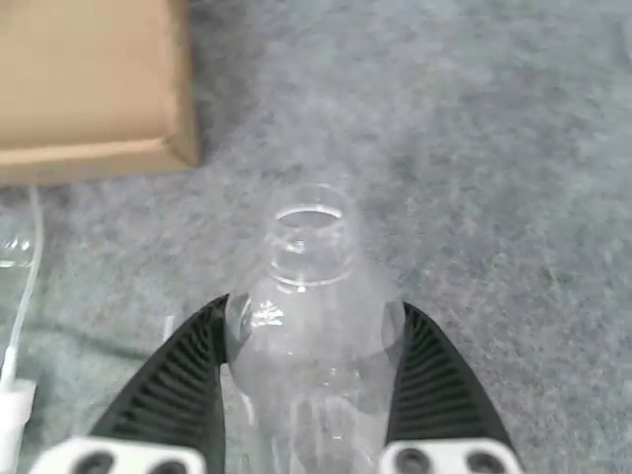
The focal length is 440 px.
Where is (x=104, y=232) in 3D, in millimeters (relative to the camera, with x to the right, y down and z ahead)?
(-109, -3, 219)

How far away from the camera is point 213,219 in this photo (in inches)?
8.67

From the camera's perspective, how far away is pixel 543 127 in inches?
8.81

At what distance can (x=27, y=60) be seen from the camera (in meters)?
0.218

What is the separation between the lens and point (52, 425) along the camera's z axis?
217 millimetres

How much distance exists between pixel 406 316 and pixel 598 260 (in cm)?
15.3

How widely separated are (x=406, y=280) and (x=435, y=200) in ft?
0.140

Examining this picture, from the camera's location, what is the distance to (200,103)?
219 mm

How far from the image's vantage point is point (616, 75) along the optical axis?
0.738ft

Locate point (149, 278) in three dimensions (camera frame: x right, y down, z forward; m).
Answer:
(-0.087, 0.020, 0.219)

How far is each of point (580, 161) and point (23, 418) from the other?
294 millimetres

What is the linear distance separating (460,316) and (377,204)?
0.070 meters

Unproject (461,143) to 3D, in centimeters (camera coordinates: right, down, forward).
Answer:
(6.8, -4.7, 22.3)

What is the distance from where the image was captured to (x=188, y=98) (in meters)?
0.201

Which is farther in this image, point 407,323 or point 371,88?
point 371,88

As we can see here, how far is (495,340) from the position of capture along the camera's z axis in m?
0.224

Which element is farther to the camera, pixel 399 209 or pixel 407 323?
pixel 399 209

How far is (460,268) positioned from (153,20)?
195mm

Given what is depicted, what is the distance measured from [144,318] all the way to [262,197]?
83 mm

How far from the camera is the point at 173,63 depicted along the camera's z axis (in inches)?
6.71

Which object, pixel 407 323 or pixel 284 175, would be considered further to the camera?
pixel 284 175
